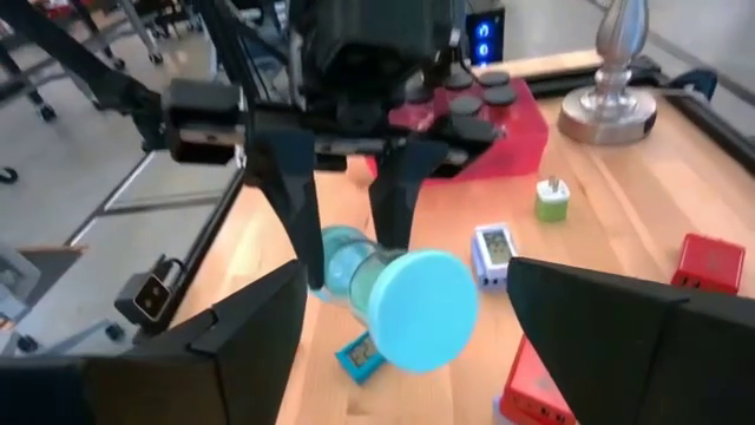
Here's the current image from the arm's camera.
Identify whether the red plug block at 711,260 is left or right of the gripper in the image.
Right, that's it.
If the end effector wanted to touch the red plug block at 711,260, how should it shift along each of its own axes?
Go 304 millimetres right, 113 millimetres down and 223 millimetres forward.
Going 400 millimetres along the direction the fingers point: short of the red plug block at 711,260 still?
No.
